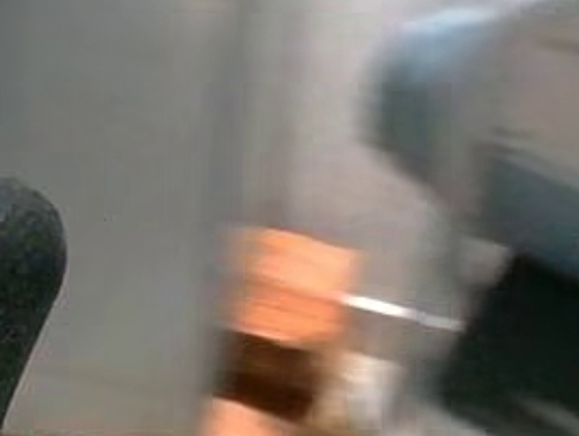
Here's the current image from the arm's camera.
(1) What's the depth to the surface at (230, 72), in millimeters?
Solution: 536 millimeters
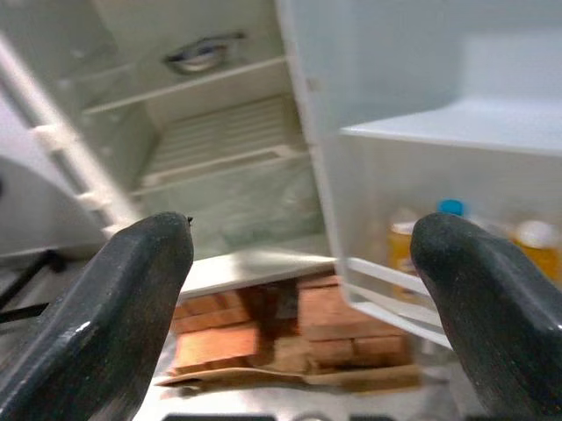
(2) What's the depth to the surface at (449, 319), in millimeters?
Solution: 87 millimeters
